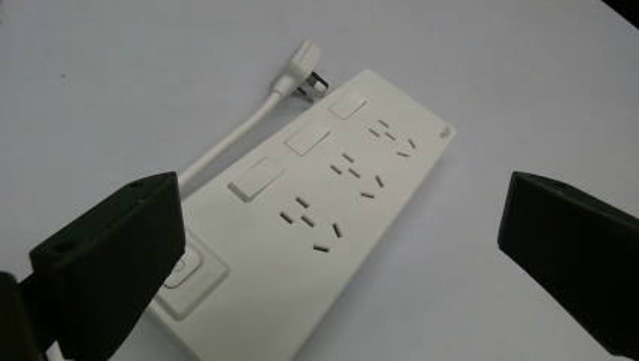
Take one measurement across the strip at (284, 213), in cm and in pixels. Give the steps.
Real size: about 8.5 cm
Opposite edges: (224, 170), (358, 267)
Size in the image = sqrt((358 - 224)^2 + (267 - 170)^2) = 165 px
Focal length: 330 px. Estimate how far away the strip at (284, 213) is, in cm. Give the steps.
Distance from the camera = focal length * real size / size in the image = 330 * 8.5 / 165 = 17.0 cm
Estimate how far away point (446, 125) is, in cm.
23.4
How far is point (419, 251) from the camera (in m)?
0.20
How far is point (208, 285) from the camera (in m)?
0.14
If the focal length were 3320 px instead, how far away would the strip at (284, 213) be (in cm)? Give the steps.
Distance from the camera = focal length * real size / size in the image = 3320 * 8.5 / 165 = 171.0 cm
